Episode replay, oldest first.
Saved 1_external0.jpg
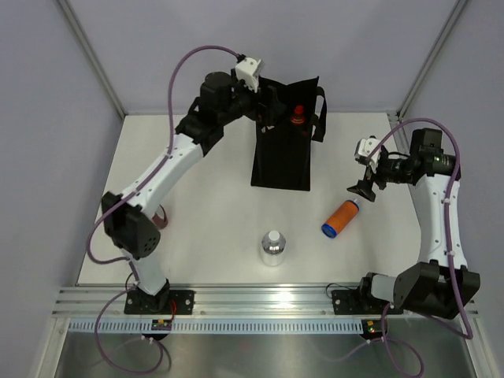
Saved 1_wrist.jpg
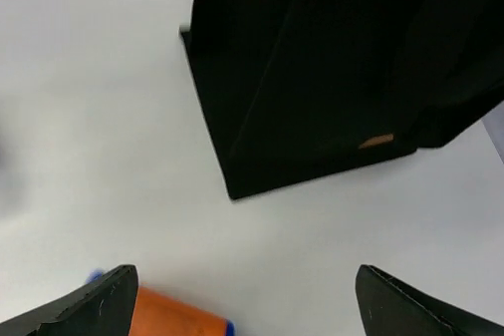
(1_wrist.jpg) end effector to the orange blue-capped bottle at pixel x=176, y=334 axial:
6.0 cm
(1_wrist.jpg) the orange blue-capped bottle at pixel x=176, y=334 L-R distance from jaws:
left by 5.9 cm
